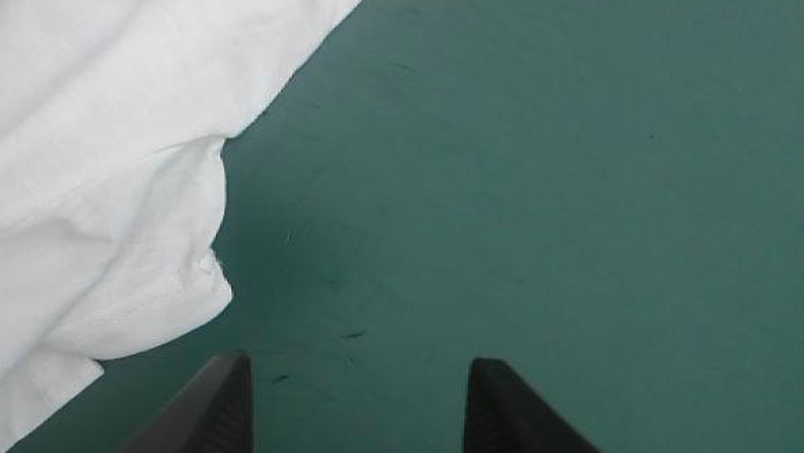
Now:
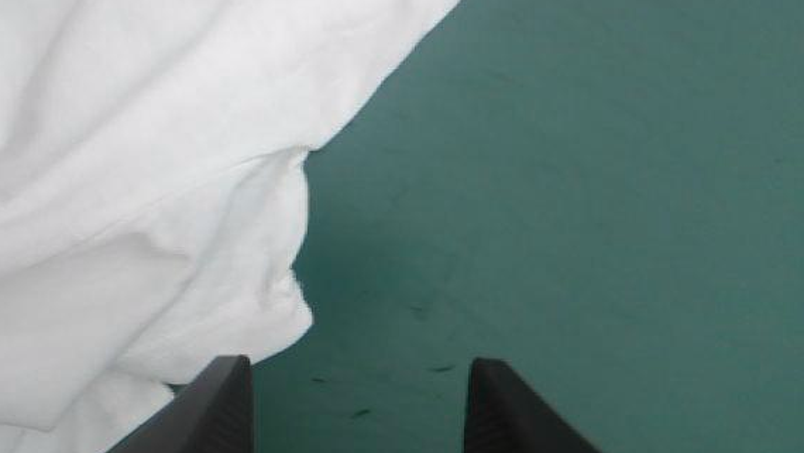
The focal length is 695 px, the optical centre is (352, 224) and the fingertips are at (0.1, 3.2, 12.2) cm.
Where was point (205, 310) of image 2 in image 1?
[129, 289]
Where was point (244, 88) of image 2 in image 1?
[161, 81]
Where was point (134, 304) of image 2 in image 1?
[60, 285]
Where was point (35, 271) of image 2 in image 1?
out of view
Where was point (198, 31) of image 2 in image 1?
[116, 29]
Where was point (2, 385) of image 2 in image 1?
out of view
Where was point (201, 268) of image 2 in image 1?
[123, 250]
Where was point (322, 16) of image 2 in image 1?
[235, 13]
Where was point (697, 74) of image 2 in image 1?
[583, 61]
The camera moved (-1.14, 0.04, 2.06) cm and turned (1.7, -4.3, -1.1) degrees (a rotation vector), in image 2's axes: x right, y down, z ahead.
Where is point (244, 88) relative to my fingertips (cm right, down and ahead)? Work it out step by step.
Match in image 1: (161, 81)
Lens distortion: small
Without the rotation = (161, 81) rotated by (-1.7, 4.3, 1.1) degrees = (219, 102)
Parallax in x = 219 - 244 = -25 px
Pixels from centre = 219 - 352 = -133 px
Depth = (focal length × move right - pixels from centre × move ahead) / parallax = (695 × (-1.14) - (-133) × 2.06) / (-25) = (-792.3 - (-273.98)) / (-25) = -518.32 / (-25) = 20.7 cm
Right of the camera = (x - centre x) × depth / focal length = (244 - 352) × 20.7 / 695 = -3.2 cm
Down from the camera = (y - centre y) × depth / focal length = (88 - 224) × 20.7 / 695 = -4.1 cm
From the fingertips = (right, down, depth) - fingertips = (-3.2, -4.1, 20.7) - (0.1, 3.2, 12.2) = (-3.3, -7.3, 8.5) cm
Would closing now pinch that exact spot? no
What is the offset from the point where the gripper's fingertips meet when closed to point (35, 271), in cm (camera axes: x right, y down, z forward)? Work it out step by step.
Match in image 1: out of view, so can't triangulate
Estimated depth ≈ 21.7 cm
Right of the camera = (x - centre x) × depth / focal length = (35 - 352) × 21.7 / 695 = -9.9 cm
Down from the camera = (y - centre y) × depth / focal length = (271 - 224) × 21.7 / 695 = 1.5 cm
From the fingertips = (right, down, depth) - fingertips = (-9.9, 1.5, 21.7) - (0.1, 3.2, 12.2) = (-10.0, -1.7, 9.5) cm
Would closing now pinch that exact spot? no
